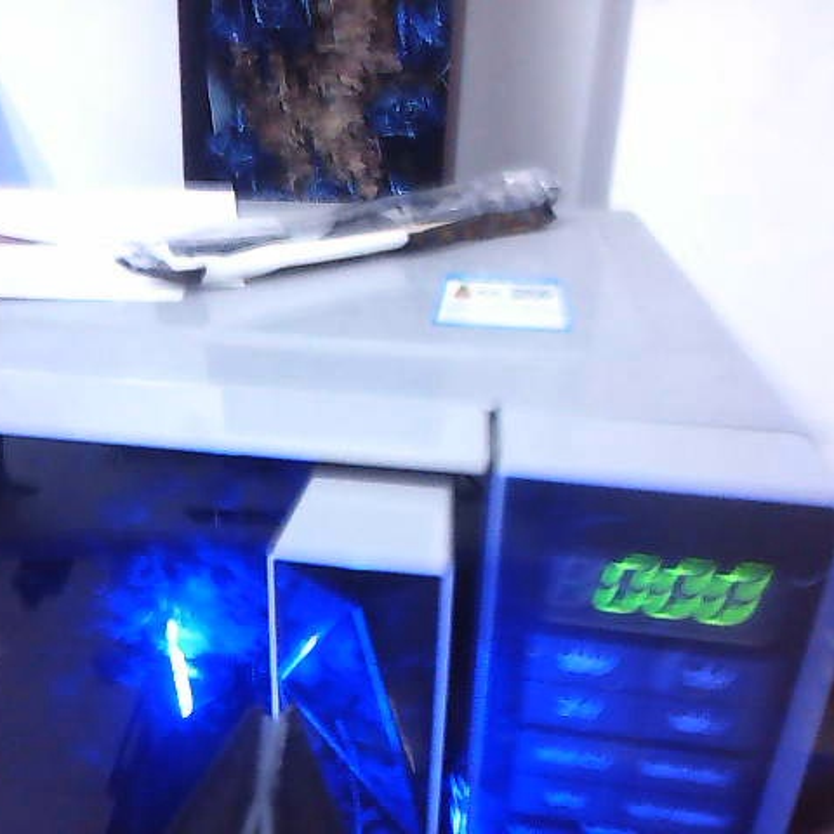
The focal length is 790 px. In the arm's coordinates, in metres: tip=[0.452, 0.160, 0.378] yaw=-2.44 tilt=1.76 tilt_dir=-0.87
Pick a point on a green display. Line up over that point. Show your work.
Green display: pixel (683, 589)
Where the gripper would land: (276, 804)
Offset right in the image ≈ 0.083 m
Offset up in the image ≈ 0.080 m
Image right, in the arm's axes = (cos(yaw), sin(yaw)) = (cos(-2.44), sin(-2.44)) = (-0.764, -0.645)
Image up, in the arm's axes = (-sin(yaw), cos(yaw)) = (0.645, -0.764)
Move = offset right × image right + offset up × image up = 0.083 × (-0.764, -0.645) + 0.080 × (0.645, -0.764) = (-0.012, -0.115) m
Goal = tip + move = (0.452, 0.160) + (-0.012, -0.115) = (0.440, 0.045) m
Distance to move = √((-0.012)² + (-0.115)²) = 0.116 m
Lined up to begin with (within 0.02 m)? 0.116 ≥ 0.02, so no
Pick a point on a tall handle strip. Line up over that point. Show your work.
Tall handle strip: pixel (362, 645)
Where the gripper would land: (276, 804)
Offset right in the image ≈ 0.011 m
Offset up in the image ≈ 0.058 m
Image right, in the arm's axes = (cos(yaw), sin(yaw)) = (cos(-2.44), sin(-2.44)) = (-0.764, -0.645)
Image up, in the arm's axes = (-sin(yaw), cos(yaw)) = (0.645, -0.764)
Move = offset right × image right + offset up × image up = 0.011 × (-0.764, -0.645) + 0.058 × (0.645, -0.764) = (0.029, -0.051) m
Goal = tip + move = (0.452, 0.160) + (0.029, -0.051) = (0.481, 0.109) m
Distance to move = √(0.029² + (-0.051)²) = 0.059 m
Lined up to begin with (within 0.02 m)? 0.059 ≥ 0.02, so no
